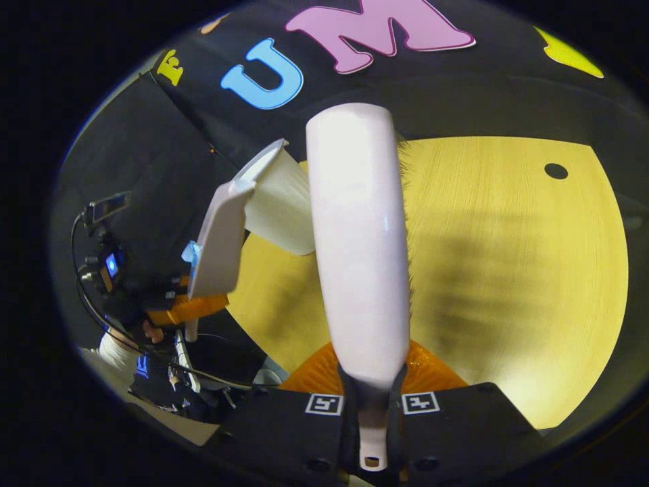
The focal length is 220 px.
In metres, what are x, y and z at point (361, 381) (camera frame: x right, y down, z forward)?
(0.015, 0.074, 0.087)

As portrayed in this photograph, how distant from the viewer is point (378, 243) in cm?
8.0

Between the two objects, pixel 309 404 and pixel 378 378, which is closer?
pixel 309 404

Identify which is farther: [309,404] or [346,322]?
[346,322]

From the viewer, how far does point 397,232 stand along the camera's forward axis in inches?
3.20

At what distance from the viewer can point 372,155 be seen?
0.077m

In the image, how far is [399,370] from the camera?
8.5 centimetres

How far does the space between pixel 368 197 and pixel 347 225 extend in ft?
0.045

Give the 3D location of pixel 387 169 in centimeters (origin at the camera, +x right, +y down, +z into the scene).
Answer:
(2.3, -3.3, 7.8)

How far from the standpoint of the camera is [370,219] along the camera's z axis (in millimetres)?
79

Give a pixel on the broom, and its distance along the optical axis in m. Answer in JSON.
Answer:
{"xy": [355, 230], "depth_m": 0.080}

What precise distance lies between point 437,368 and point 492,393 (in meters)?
0.035

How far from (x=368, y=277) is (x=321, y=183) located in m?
0.045

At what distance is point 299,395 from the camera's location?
0.066 meters

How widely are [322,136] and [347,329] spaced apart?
9.1cm

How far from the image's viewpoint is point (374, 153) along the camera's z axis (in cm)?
7.7

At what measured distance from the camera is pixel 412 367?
0.085m
